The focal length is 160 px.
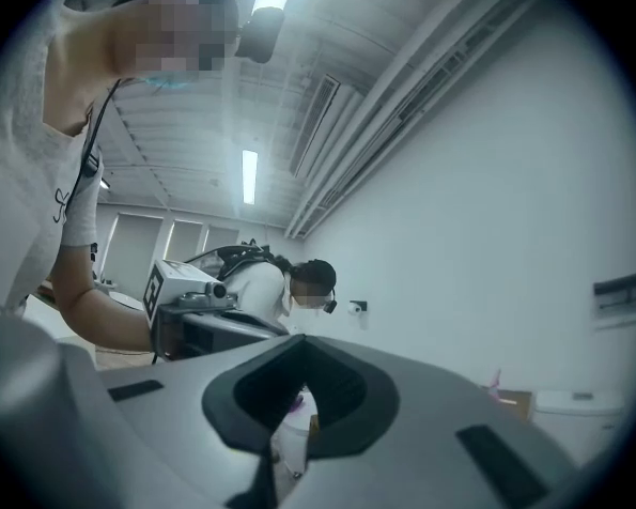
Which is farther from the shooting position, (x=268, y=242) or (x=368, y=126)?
(x=268, y=242)

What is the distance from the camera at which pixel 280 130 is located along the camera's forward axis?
1.414 metres

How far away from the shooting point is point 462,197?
2.391ft

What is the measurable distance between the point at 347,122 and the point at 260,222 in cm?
246.8

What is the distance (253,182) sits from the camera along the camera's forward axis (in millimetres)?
1803

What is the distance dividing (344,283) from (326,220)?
1.108 metres

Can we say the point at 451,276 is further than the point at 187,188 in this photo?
No

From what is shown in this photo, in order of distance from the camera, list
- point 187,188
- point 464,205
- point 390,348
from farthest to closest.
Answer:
1. point 187,188
2. point 390,348
3. point 464,205

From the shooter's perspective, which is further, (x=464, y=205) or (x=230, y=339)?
(x=464, y=205)

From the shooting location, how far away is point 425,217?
0.967 metres

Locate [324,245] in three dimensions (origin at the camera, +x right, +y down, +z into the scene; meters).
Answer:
(0.097, -0.138, 2.433)

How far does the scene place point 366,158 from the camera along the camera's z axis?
147.7 cm

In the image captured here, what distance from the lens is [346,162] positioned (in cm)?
145.4

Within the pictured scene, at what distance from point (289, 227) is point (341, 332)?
6.583 ft

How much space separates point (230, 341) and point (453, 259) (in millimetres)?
1072

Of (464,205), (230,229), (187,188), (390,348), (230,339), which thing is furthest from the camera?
(230,229)

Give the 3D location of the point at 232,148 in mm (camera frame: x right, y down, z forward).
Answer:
(-979, -1228, 1539)

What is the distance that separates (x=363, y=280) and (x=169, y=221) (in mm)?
3504

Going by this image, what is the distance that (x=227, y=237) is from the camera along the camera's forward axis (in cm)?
285.6

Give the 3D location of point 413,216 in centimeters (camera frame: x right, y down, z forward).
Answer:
(69.3, -27.9, 106.7)

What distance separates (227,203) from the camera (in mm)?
2488

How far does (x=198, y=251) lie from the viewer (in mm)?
2584

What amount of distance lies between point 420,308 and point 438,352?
29.5 centimetres
